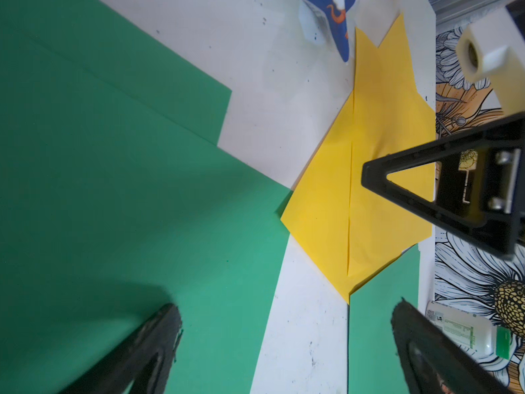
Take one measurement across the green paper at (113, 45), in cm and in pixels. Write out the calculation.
True size ≈ 2.3 cm
Opposite edges: (96, 76), (128, 21)
Apparent size = √((128 − 96)² + (76 − 21)²) = 64 px
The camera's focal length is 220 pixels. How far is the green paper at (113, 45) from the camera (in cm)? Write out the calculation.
Distance = focal length × true size / apparent size = 220 × 2.3 / 64 = 7.9 cm
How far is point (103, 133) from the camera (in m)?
0.079
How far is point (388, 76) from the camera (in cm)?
25.4
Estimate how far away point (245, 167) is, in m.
0.121
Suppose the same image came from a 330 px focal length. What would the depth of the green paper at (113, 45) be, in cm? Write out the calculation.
Distance = focal length × true size / apparent size = 330 × 2.3 / 64 = 11.9 cm
